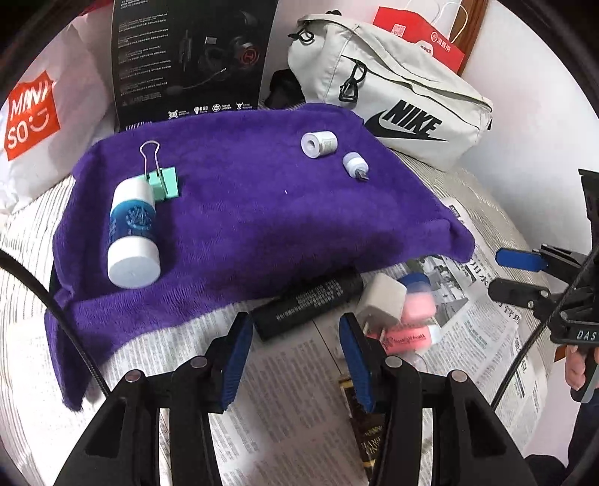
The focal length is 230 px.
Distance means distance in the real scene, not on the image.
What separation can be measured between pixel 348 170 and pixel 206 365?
223 millimetres

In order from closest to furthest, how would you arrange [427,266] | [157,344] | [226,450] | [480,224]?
1. [226,450]
2. [157,344]
3. [427,266]
4. [480,224]

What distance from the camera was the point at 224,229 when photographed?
0.539 feet

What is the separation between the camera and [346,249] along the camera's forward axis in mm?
135

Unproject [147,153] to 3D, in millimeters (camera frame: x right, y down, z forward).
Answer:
(-158, -114, 188)

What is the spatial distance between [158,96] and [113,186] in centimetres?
14.6

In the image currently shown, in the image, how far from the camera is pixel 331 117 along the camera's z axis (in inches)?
10.31

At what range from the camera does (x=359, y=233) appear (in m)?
0.19

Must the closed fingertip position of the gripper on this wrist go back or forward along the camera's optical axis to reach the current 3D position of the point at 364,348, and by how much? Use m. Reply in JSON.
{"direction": "back", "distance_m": 0.044}

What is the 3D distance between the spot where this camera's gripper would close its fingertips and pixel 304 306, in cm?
1.2

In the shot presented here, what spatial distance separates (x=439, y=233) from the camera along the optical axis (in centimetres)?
17.8

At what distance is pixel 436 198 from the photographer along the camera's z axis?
0.20 metres

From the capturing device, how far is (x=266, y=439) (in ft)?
0.33

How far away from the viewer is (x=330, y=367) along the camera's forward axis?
13.0 cm

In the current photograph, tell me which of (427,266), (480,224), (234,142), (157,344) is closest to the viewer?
(157,344)

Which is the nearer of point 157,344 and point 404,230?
point 157,344

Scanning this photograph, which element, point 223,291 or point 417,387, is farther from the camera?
point 223,291

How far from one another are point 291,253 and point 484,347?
19.9cm

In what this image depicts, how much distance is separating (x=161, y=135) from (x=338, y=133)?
21.7cm

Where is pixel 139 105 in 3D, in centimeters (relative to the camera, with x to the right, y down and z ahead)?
(-20.4, -20.2, 19.6)

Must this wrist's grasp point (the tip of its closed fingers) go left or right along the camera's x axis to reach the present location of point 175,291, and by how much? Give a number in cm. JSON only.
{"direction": "left", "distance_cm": 5.9}

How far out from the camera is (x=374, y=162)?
0.25 meters

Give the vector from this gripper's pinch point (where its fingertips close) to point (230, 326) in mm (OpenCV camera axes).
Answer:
(-40, 6, 2)

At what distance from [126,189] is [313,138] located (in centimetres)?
18.9

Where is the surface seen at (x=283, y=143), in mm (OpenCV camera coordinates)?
(-14, -136, 245)

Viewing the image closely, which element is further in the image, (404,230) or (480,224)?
(480,224)

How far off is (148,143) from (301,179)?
0.17m
